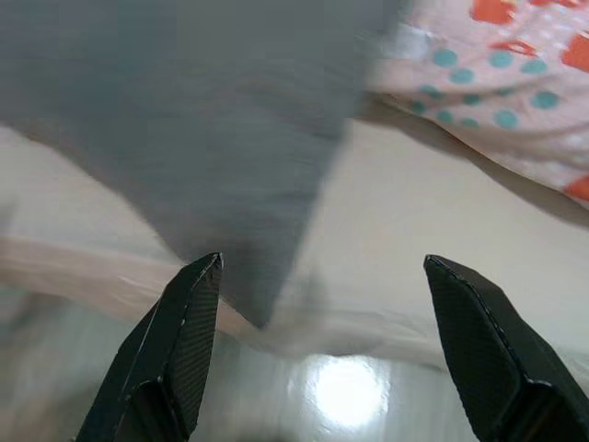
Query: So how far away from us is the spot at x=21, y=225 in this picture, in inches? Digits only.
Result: 13.8
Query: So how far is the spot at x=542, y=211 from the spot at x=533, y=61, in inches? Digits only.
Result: 5.6
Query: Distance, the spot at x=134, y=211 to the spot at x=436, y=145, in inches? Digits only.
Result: 11.2
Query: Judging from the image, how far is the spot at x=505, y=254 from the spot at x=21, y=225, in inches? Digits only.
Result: 17.2
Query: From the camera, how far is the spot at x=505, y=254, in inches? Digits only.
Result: 12.6
